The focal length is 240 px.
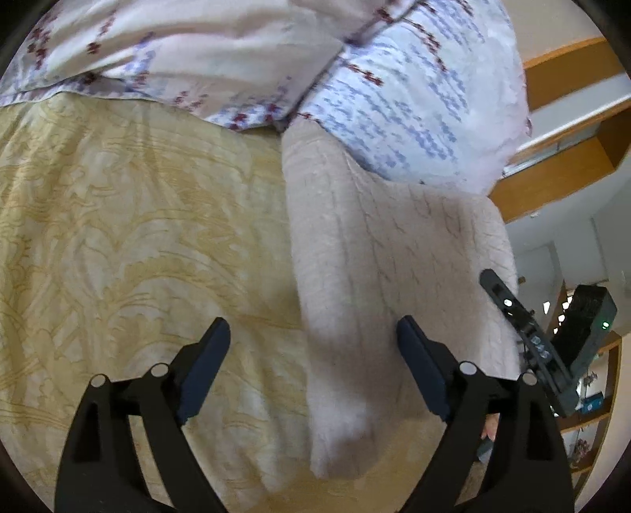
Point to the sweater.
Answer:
(386, 260)

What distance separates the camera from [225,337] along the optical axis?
0.10m

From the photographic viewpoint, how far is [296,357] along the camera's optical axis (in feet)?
0.50

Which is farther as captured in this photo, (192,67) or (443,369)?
(192,67)

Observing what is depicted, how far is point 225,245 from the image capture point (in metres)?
0.14

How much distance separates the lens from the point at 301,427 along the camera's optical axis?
13.5cm

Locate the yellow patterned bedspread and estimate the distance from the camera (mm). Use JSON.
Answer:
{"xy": [138, 236], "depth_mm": 105}

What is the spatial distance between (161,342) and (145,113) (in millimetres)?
153

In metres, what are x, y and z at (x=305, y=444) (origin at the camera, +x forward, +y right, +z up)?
(0.131, -0.006, -0.131)

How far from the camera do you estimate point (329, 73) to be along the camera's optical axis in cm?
17.3

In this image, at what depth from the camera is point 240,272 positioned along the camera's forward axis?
0.476ft

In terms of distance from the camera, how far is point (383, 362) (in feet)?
0.35

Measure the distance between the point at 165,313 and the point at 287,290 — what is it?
83 millimetres

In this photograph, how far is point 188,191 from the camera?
0.13 meters

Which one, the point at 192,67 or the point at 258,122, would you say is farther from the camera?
the point at 258,122

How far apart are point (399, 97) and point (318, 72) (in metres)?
0.08

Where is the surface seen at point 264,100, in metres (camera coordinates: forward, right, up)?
(0.160, -0.040, 0.126)

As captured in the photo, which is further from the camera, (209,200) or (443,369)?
(209,200)

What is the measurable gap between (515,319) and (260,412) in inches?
8.46
